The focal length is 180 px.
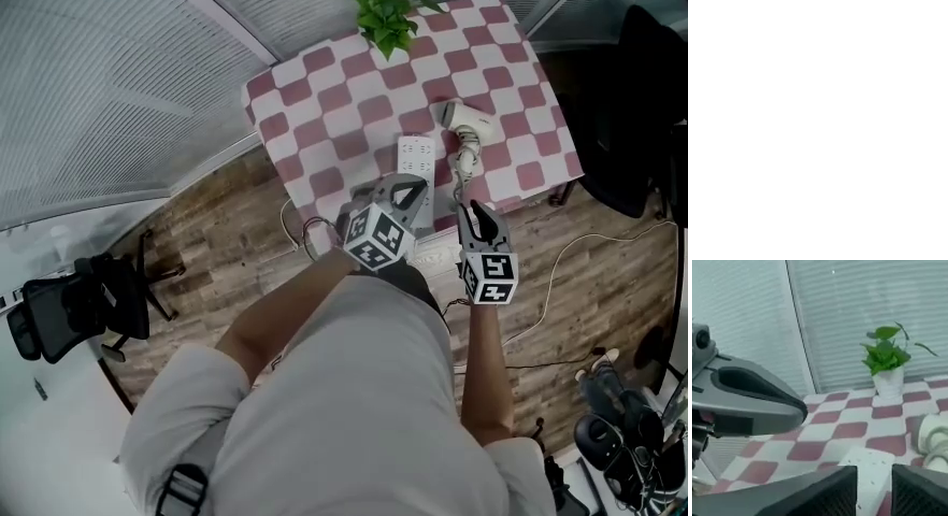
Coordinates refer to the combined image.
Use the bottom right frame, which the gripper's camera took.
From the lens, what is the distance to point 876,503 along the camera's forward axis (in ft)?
0.725

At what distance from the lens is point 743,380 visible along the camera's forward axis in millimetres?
195

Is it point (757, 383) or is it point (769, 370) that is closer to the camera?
point (757, 383)

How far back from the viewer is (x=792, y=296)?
647mm

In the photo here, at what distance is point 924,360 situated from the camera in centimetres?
59.6

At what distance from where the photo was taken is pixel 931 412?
1.282ft

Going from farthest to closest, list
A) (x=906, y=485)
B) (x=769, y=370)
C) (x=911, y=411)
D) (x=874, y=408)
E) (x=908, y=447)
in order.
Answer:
(x=769, y=370) > (x=874, y=408) > (x=911, y=411) > (x=908, y=447) > (x=906, y=485)

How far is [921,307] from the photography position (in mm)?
526

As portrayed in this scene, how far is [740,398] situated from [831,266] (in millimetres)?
608

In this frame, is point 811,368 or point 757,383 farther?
point 811,368

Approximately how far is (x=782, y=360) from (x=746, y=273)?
0.390 metres

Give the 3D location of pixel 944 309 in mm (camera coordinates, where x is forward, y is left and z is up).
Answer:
(497, -426, 282)

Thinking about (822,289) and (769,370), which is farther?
(769,370)

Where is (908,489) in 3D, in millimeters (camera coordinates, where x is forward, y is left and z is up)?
(79, -42, -54)

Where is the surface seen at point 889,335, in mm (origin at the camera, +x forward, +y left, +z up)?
(487, -199, 154)

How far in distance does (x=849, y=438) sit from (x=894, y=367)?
23.6 cm

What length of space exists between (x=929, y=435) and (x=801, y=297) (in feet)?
2.077

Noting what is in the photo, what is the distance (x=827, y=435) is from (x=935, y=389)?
352 millimetres

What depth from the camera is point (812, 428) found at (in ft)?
1.654

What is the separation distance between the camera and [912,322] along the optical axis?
558 mm

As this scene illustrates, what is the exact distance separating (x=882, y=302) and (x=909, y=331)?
142mm

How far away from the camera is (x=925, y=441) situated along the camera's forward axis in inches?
10.12

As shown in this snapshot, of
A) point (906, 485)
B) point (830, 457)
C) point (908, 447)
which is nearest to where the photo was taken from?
point (906, 485)
